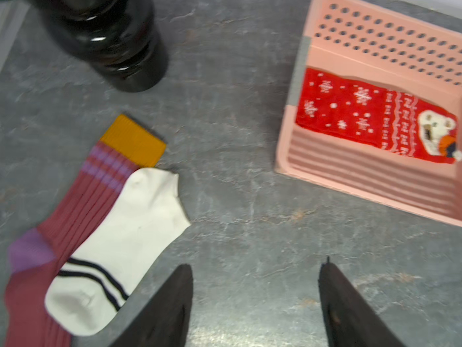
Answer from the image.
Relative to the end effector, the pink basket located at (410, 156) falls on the right.
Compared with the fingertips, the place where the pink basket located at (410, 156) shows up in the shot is higher.
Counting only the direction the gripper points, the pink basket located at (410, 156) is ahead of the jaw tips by 21 centimetres.
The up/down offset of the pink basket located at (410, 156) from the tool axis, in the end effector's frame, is 6 centimetres down.
